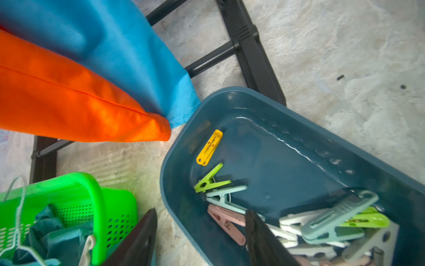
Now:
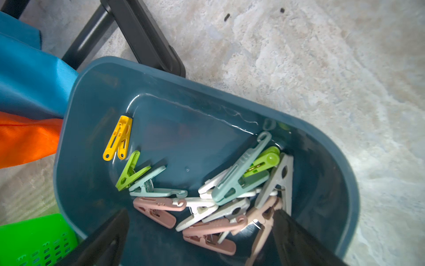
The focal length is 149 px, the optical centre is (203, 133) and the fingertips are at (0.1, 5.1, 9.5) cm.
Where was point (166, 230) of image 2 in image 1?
[236, 246]
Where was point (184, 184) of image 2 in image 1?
[261, 209]
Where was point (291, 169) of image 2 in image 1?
[395, 237]
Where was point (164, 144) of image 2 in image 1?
[249, 166]
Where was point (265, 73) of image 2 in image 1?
[373, 136]
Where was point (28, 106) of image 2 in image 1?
[149, 100]
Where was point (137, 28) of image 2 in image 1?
[263, 67]
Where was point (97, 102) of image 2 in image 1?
[208, 115]
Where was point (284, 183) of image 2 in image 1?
[384, 247]
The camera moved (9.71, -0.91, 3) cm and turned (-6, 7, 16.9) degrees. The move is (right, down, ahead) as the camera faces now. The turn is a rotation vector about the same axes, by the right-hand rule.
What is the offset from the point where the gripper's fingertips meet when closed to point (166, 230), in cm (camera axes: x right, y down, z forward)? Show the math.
Same point in image 1: (236, 246)
Lens distortion: small
With the camera's turn undone = (236, 246) rotated by (6, -7, -16.9) degrees = (242, 210)
Disparity in x = 242 - 166 = 76 px
Pixels from centre = 242 - 203 = 39 px
Depth = (focal length * move right - pixels from centre * move ahead) / disparity = (149 * 9.71 - 39 * 3) / 76 = (1446.79 - 117) / 76 = 1329.79 / 76 = 17.5 cm
Right of the camera ≈ -4.3 cm
Down from the camera ≈ 10.7 cm
Offset = (right, down, depth) - fingertips = (-4.3, 10.7, 17.5) - (0.1, 5.1, 9.5) = (-4.4, 5.6, 8.0) cm
If I closed now, would that point be between the fingertips? no
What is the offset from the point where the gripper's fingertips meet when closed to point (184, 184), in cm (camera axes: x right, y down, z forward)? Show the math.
Same point in image 1: (261, 209)
Lens distortion: small
With the camera's turn undone = (261, 209) rotated by (6, -7, -16.9) degrees = (255, 172)
Disparity in x = 255 - 184 = 71 px
Pixels from centre = 255 - 203 = 52 px
Depth = (focal length * move right - pixels from centre * move ahead) / disparity = (149 * 9.71 - 52 * 3) / 71 = (1446.79 - 156) / 71 = 1290.79 / 71 = 18.2 cm
Right of the camera ≈ -2.3 cm
Down from the camera ≈ 5.8 cm
Offset = (right, down, depth) - fingertips = (-2.3, 5.8, 18.2) - (0.1, 5.1, 9.5) = (-2.4, 0.7, 8.7) cm
If I closed now, would that point be between the fingertips? no
